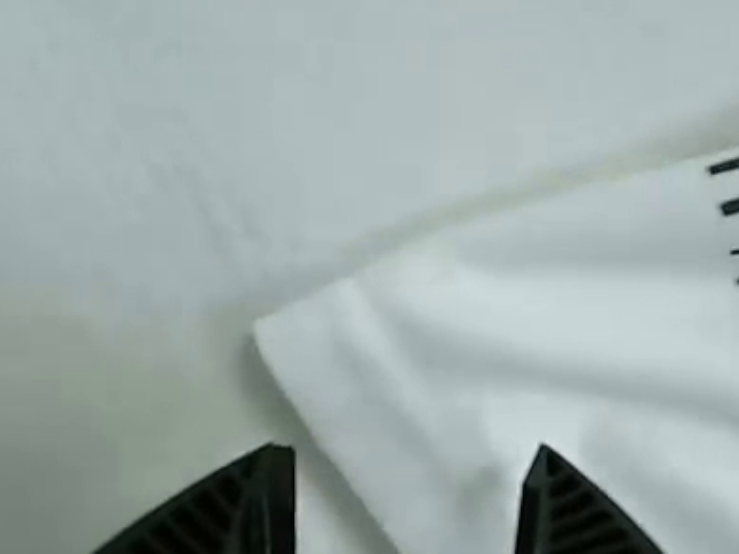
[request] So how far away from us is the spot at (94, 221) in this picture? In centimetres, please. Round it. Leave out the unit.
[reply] 14
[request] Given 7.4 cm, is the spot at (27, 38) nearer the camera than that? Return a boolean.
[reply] false
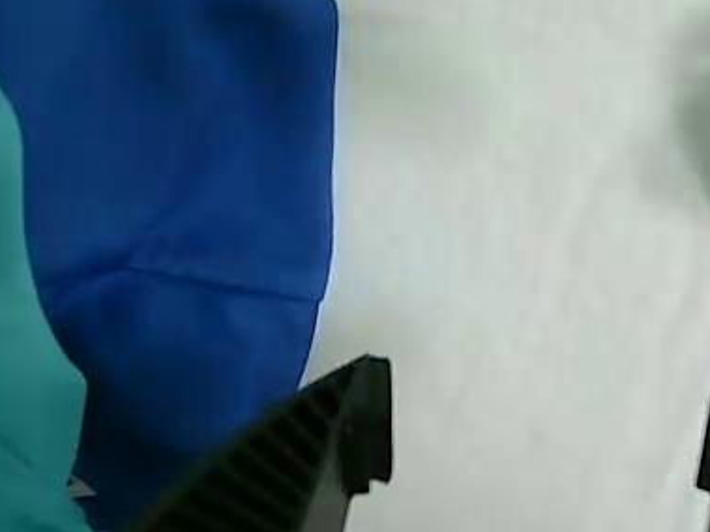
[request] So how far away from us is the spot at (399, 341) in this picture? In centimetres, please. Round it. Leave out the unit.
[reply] 19
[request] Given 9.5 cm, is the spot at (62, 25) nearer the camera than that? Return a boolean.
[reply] false
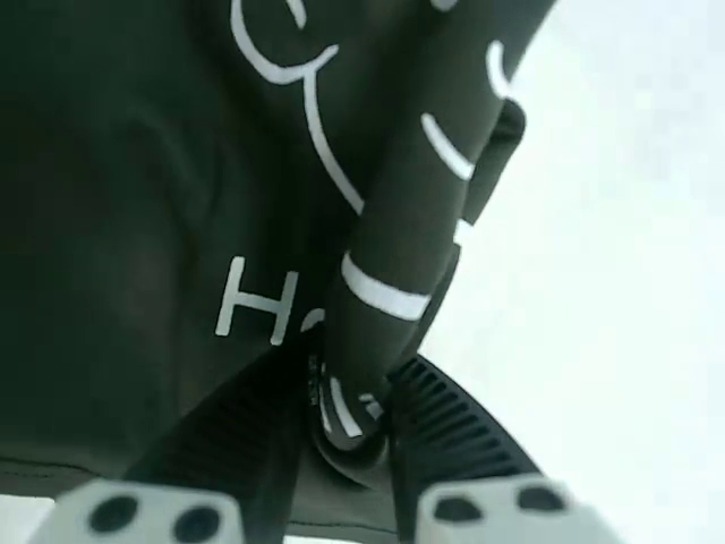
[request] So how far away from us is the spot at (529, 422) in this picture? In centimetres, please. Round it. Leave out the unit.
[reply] 18
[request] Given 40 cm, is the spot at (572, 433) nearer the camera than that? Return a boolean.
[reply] true
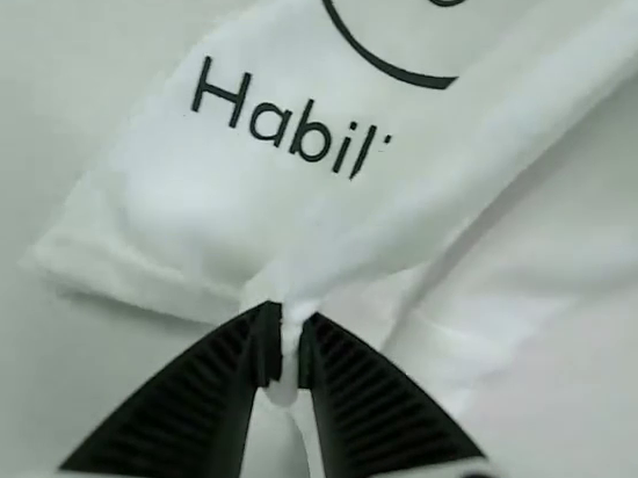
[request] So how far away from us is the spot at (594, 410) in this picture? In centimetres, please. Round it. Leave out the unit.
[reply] 19
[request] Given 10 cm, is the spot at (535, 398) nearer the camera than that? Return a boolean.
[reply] false
